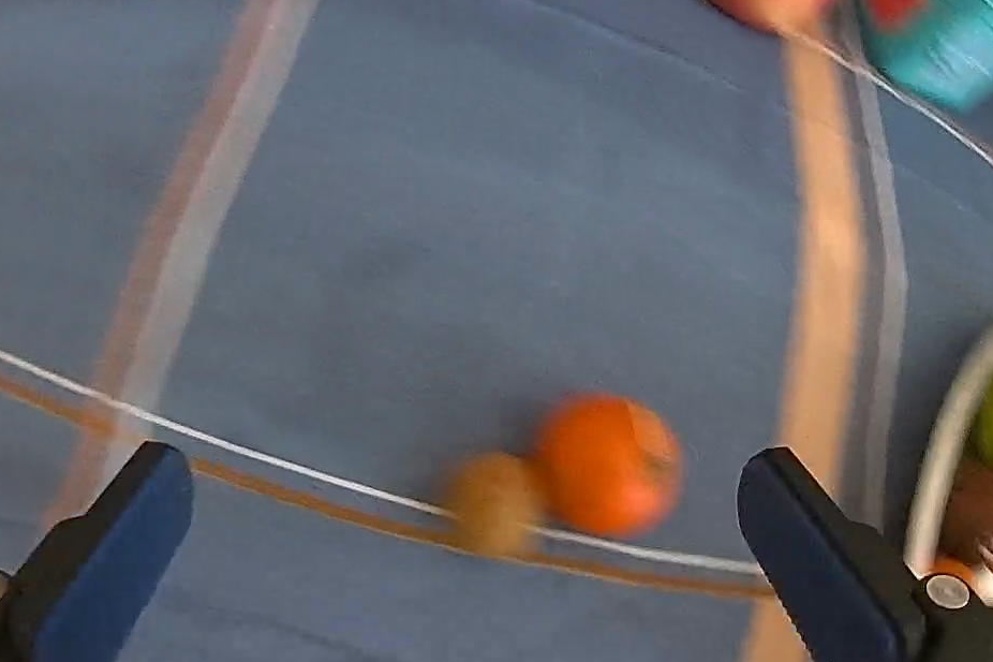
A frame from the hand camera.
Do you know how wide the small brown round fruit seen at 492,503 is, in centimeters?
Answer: 2.2
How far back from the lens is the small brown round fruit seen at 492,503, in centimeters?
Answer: 14.4
